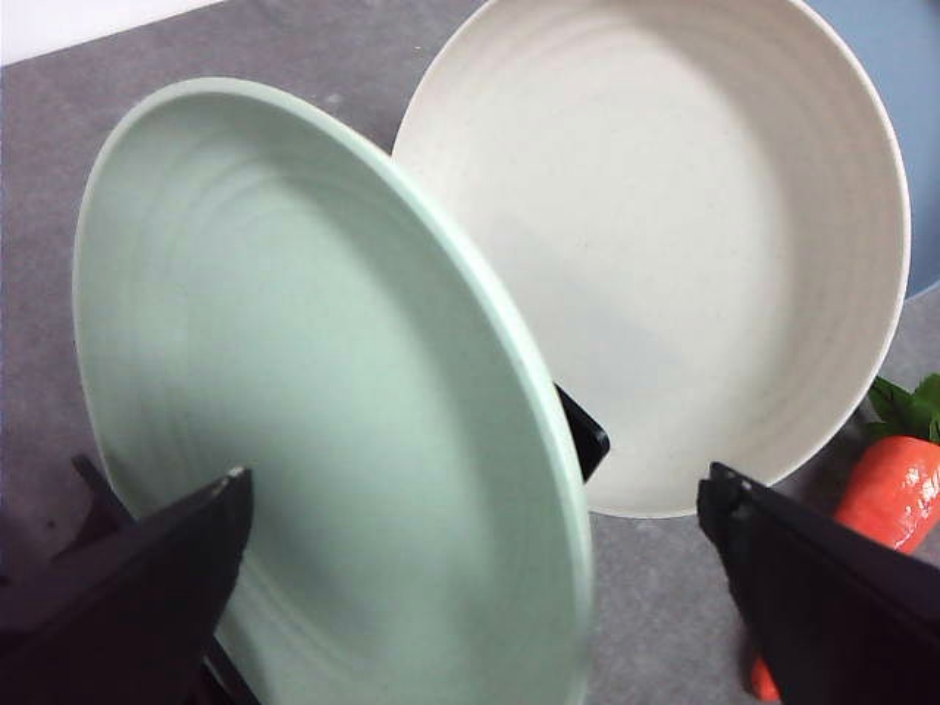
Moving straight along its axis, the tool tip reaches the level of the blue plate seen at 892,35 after 23.0 cm.
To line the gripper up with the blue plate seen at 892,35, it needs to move 19.3 cm to the right.
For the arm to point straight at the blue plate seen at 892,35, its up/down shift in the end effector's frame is 10.2 cm up.
